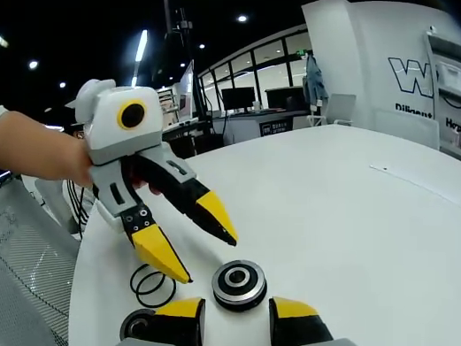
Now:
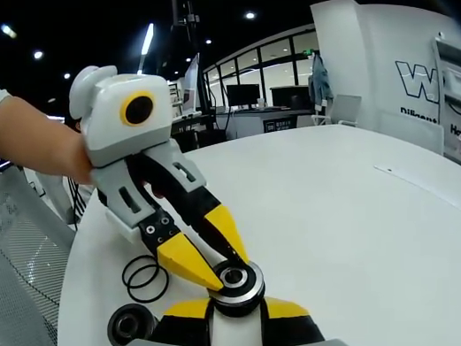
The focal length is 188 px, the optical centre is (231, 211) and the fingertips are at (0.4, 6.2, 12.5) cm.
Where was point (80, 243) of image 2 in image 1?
[85, 251]
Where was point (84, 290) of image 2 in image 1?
[92, 297]
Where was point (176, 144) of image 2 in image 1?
[168, 146]
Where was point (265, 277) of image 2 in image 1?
[265, 275]
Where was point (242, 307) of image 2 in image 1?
[245, 305]
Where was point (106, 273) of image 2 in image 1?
[113, 280]
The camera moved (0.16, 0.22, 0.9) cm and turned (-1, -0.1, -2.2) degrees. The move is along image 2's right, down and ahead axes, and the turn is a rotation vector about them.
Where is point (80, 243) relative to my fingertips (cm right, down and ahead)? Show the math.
Same point in image 1: (85, 251)
Lens distortion: too large to triangulate
Depth ≈ 22.2 cm
Right of the camera ≈ -23.8 cm
Down from the camera ≈ 5.0 cm
Offset = (right, down, depth) − fingertips = (-23.8, 5.0, 22.2) − (0.4, 6.2, 12.5) = (-24.2, -1.2, 9.7) cm
Between the fingers? no
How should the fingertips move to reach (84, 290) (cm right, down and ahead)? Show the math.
Same point in image 1: (92, 297)
Lens distortion: too large to triangulate
Depth ≈ 14.5 cm
Right of the camera ≈ -16.1 cm
Down from the camera ≈ 8.6 cm
Offset = (right, down, depth) − fingertips = (-16.1, 8.6, 14.5) − (0.4, 6.2, 12.5) = (-16.5, 2.4, 2.0) cm
Between the fingers? no
